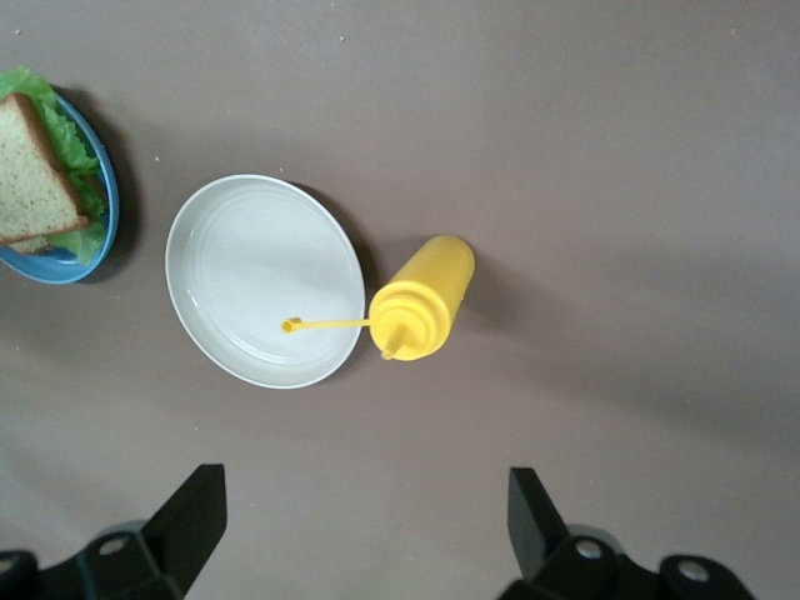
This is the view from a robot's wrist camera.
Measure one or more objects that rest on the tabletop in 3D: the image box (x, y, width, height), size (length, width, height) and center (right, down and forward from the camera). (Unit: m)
1. yellow squeeze bottle: [369, 235, 106, 126], [0.045, 0.041, 0.158], [0.023, -0.010, 0.327] m
2. white plate: [165, 175, 200, 214], [0.192, 0.186, 0.022], [-0.124, -0.014, 0.444] m

